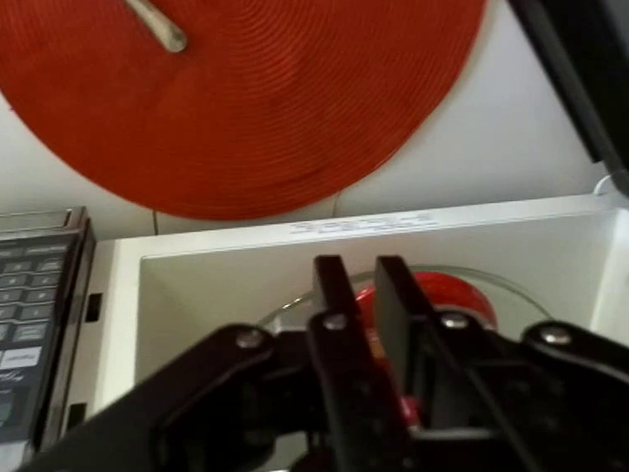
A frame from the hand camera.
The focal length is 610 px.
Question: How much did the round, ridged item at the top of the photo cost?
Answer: I can't tell its price from the photo.

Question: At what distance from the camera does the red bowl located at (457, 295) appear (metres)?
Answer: 0.467 metres

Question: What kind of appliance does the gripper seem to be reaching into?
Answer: It seems to be reaching into an open microwave with a glass turntable.

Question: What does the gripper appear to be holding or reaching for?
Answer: A shiny red object

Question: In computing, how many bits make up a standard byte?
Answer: A standard byte is made up of eight bits.

